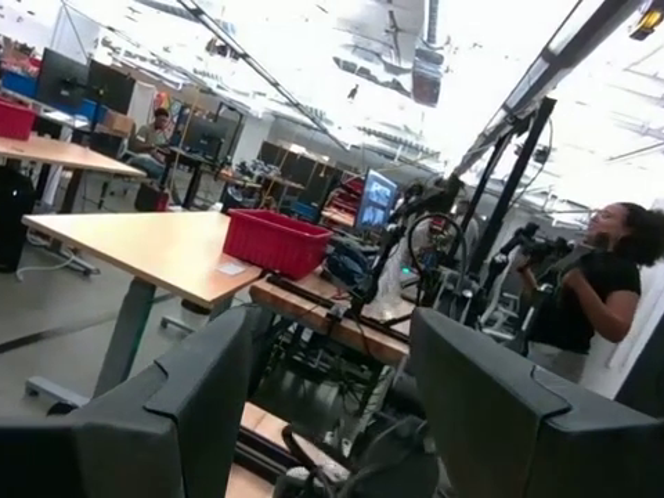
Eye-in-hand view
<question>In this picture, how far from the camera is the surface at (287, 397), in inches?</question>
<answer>approximately 98.7 in</answer>
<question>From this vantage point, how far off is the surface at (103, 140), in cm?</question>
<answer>approximately 450.7 cm</answer>
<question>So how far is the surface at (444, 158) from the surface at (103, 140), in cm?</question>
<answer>approximately 375.3 cm</answer>
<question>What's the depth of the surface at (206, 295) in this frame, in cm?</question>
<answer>approximately 143.7 cm</answer>
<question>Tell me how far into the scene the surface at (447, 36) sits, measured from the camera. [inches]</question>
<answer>approximately 165.8 in</answer>
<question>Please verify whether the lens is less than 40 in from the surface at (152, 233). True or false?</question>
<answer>false</answer>
